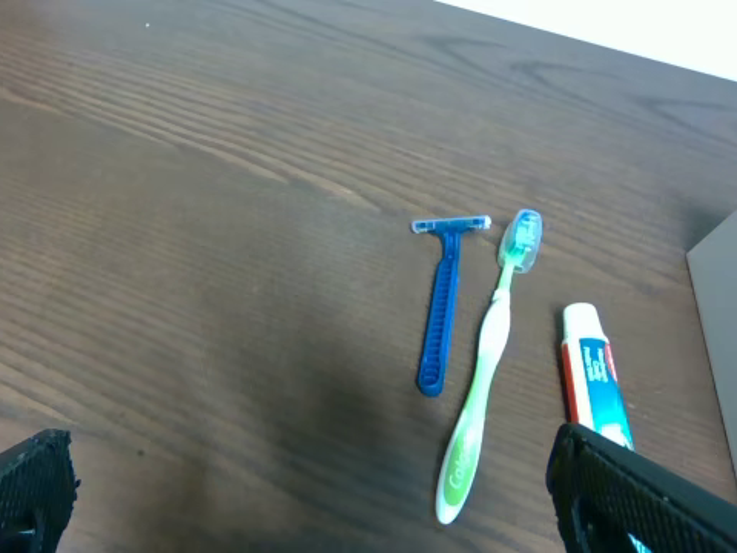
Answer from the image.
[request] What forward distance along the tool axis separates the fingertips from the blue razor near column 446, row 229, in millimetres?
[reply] 209 mm ahead.
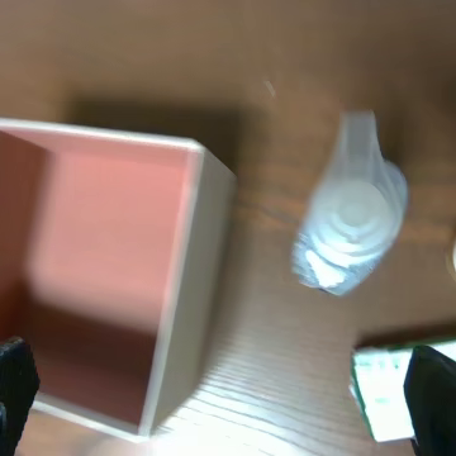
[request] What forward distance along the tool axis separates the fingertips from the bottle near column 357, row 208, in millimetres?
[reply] 110 mm ahead.
